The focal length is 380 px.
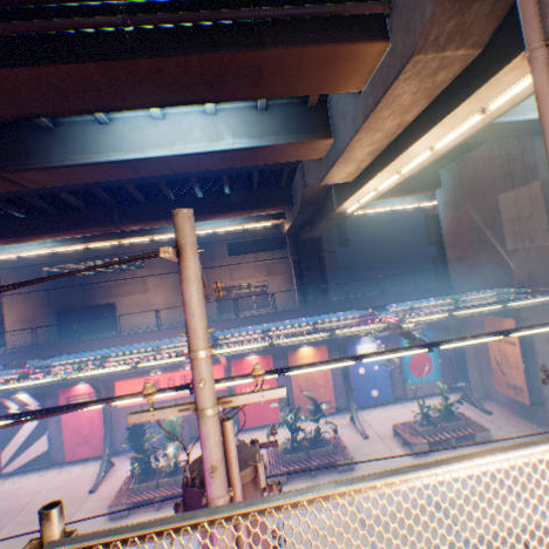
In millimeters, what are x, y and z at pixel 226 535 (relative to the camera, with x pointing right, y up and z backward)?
(-426, -2393, -3614)

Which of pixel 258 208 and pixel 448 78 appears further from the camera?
pixel 258 208

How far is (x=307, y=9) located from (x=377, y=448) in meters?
19.2

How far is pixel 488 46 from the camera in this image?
6.78m

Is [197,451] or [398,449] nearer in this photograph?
[398,449]

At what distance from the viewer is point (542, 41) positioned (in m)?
4.49

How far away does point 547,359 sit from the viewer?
18110mm

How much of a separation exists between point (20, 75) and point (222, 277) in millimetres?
37939

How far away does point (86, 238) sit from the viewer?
28599mm

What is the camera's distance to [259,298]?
156ft

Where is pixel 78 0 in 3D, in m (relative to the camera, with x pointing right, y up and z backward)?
(-3.69, 5.17, -6.95)

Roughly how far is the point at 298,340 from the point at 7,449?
20397 mm

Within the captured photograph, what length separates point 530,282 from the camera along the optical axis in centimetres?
1832

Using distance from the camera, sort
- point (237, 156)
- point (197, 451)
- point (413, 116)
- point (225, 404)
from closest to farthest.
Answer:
point (225, 404), point (413, 116), point (237, 156), point (197, 451)

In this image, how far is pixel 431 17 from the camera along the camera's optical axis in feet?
20.0

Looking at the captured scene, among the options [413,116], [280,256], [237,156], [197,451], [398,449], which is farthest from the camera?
[280,256]

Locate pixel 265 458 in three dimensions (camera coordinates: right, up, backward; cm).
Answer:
(-40, -961, -2034)

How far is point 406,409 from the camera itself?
23.7 metres

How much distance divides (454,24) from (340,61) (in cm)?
259

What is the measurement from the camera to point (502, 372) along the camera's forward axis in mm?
20356

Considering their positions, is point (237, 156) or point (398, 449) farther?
point (398, 449)

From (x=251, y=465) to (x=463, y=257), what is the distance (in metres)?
23.3

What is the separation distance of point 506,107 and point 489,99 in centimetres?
95
